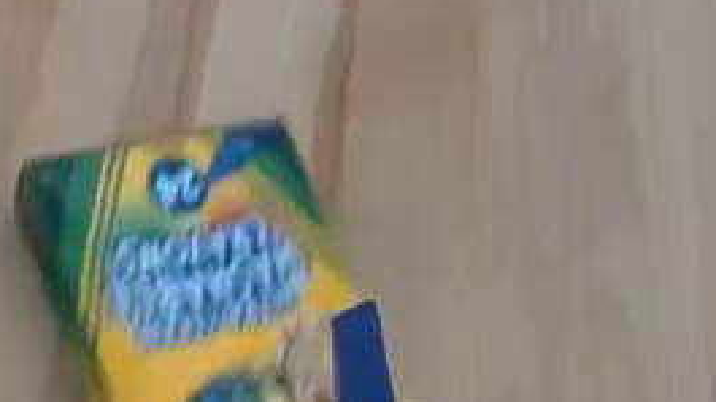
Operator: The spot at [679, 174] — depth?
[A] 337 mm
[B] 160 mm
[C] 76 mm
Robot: [A] 337 mm
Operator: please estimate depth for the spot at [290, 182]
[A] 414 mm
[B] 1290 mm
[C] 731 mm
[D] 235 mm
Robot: [D] 235 mm
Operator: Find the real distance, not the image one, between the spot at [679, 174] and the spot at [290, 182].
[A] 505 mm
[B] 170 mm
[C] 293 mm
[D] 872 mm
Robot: [B] 170 mm
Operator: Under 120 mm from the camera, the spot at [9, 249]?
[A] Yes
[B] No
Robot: [B] No
